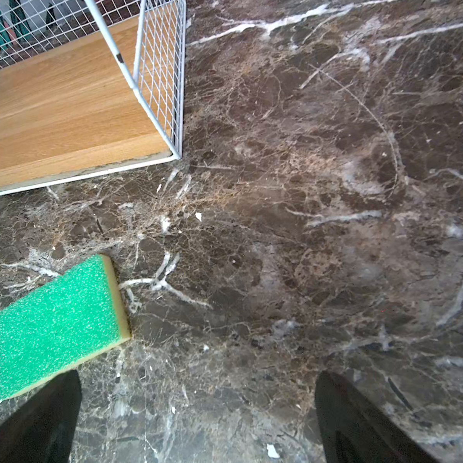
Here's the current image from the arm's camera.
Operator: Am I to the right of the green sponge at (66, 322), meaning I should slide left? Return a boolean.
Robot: true
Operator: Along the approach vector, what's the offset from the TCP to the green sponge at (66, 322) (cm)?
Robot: 9.8 cm
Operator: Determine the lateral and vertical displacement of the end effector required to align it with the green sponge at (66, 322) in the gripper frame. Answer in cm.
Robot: 10.2 cm to the left / 6.2 cm down
